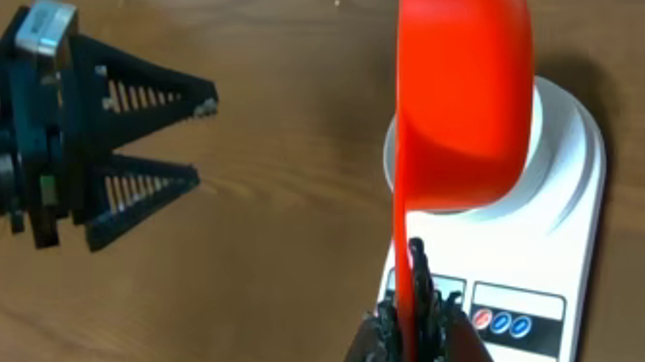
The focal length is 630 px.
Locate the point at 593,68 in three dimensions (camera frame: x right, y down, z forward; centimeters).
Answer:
(21.0, -8.7, 46.2)

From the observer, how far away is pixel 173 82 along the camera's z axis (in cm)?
35.0

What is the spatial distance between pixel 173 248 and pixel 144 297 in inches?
2.29

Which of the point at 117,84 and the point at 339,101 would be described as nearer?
the point at 117,84

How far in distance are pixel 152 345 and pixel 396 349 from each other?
620 mm

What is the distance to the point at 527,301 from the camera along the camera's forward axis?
405mm

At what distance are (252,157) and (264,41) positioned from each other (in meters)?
0.17

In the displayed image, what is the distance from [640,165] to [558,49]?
128mm

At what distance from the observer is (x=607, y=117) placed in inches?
17.28

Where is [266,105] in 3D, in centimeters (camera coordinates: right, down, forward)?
(-6.0, -8.5, 70.7)

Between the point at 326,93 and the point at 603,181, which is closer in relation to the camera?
the point at 603,181

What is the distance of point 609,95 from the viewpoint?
1.456 ft

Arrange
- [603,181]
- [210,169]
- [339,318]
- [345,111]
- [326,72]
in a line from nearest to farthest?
[603,181] → [339,318] → [345,111] → [326,72] → [210,169]

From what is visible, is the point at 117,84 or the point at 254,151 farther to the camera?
the point at 254,151

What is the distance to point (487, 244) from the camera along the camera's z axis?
1.429 feet

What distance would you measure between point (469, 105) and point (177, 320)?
1.959 ft

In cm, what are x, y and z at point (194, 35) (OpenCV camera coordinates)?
(-17.3, -20.1, 87.6)

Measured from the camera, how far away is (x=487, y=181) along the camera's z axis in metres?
0.10

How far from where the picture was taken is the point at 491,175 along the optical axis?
0.332ft

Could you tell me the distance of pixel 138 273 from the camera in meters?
0.73

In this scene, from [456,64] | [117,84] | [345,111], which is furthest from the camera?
[345,111]

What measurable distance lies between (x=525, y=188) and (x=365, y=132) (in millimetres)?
220

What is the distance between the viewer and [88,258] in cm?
80.6
